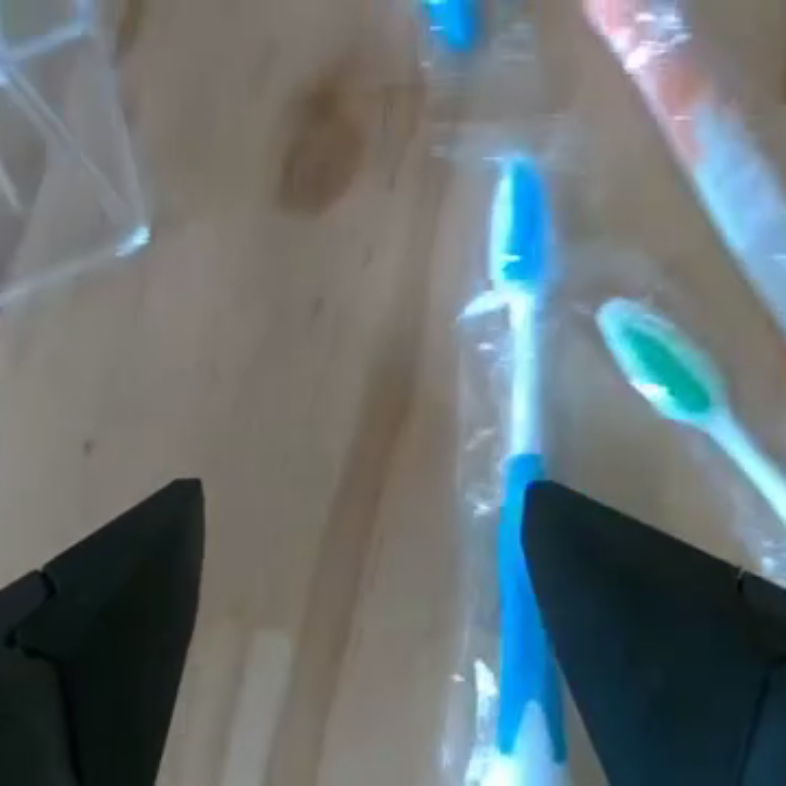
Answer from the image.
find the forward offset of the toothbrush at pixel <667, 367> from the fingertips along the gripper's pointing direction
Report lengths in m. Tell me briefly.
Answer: 0.040 meters or so.
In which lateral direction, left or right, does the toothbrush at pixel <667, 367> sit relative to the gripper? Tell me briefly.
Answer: Hmm, right.
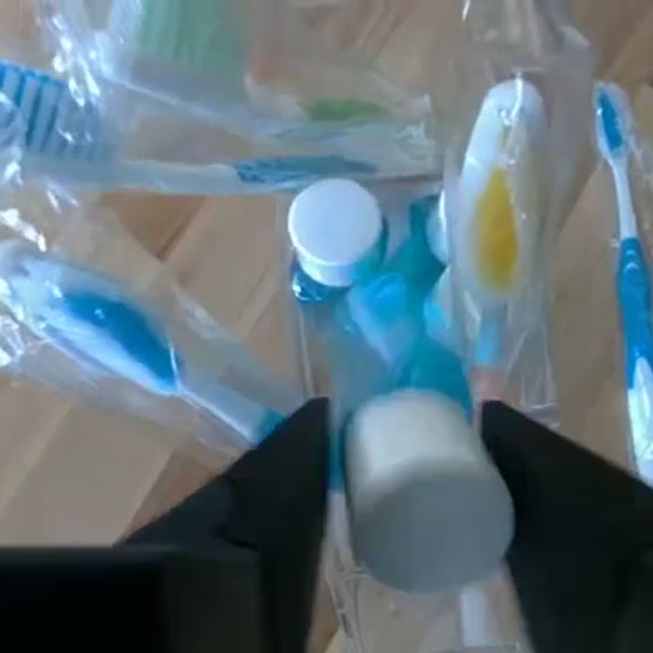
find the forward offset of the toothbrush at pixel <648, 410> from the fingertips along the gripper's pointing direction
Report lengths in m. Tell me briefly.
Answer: 0.107 meters or so.
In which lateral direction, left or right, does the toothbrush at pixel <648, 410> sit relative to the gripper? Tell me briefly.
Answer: Hmm, right.
